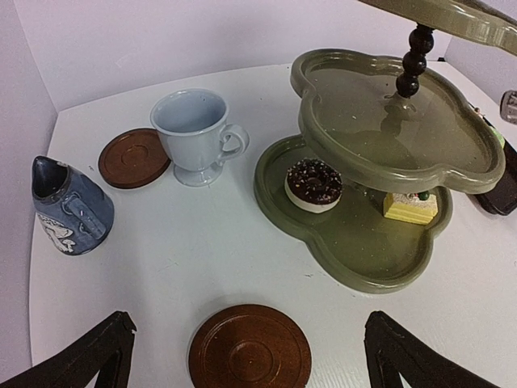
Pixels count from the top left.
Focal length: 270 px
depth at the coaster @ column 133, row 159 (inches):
14
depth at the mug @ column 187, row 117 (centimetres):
32
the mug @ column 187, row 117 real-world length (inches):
5
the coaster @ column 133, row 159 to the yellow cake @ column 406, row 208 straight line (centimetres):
36
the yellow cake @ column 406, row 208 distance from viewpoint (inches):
12
